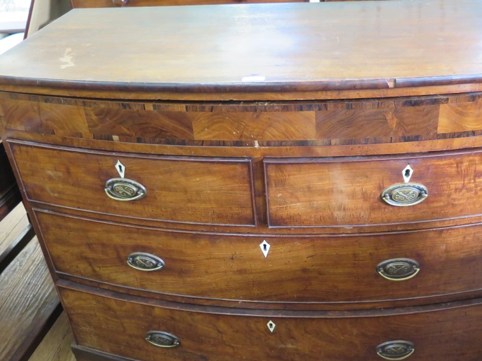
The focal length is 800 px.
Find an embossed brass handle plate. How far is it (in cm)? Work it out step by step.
Position in the image: (404, 194)
Endpoints: (381, 197), (428, 191)
Span in the image = sqrt((428 - 381)^2 + (197 - 191)^2) = 47 px
True span: about 9.3 cm
Distance = focal length * true span / span in the image = 800 * 9.3 / 47 = 158.3 cm
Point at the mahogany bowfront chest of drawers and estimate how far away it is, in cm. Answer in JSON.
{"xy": [288, 186], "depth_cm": 156.3}
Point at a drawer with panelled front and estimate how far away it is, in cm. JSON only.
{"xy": [285, 261], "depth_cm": 167.2}
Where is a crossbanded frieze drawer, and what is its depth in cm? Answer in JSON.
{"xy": [279, 118], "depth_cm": 149.2}
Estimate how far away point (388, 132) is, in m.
1.499
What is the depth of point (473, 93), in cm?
146.7
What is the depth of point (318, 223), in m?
1.611
